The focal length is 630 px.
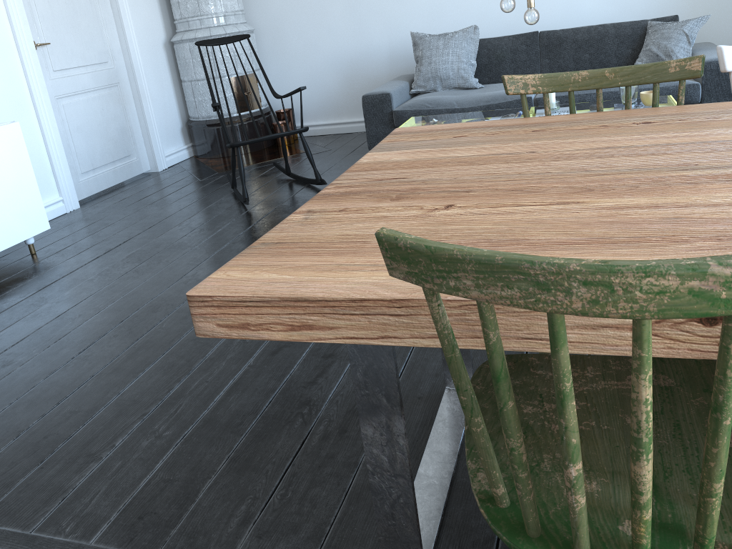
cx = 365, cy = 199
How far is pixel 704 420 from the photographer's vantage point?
0.85 meters

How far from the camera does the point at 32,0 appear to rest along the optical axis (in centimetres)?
423

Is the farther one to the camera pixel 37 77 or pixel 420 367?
pixel 37 77

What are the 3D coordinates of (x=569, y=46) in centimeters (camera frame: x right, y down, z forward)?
(148, -111, 460)

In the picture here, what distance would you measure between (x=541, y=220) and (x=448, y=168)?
14.8 inches

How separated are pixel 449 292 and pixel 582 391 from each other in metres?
0.49

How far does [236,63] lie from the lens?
5344 mm

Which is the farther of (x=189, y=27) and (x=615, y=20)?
(x=189, y=27)

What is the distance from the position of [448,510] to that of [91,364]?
1.41 metres

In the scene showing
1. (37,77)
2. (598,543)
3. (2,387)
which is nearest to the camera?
(598,543)

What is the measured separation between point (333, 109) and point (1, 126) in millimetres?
3000

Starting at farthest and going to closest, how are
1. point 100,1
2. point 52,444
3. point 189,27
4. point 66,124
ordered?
point 189,27 → point 100,1 → point 66,124 → point 52,444

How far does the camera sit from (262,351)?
210 cm

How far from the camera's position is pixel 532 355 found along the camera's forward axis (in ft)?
3.45

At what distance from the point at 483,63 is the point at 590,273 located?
14.7 feet

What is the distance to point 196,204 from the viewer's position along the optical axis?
408 cm

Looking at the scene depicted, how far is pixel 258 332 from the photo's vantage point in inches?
30.7

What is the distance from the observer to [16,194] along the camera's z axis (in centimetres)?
334

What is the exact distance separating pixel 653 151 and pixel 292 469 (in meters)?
1.09

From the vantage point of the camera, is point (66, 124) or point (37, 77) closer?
point (37, 77)

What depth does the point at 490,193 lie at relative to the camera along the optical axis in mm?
1047

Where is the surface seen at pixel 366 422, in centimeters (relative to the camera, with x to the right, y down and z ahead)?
(0, 39, 110)

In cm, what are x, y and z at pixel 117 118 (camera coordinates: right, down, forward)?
(-195, -64, 495)
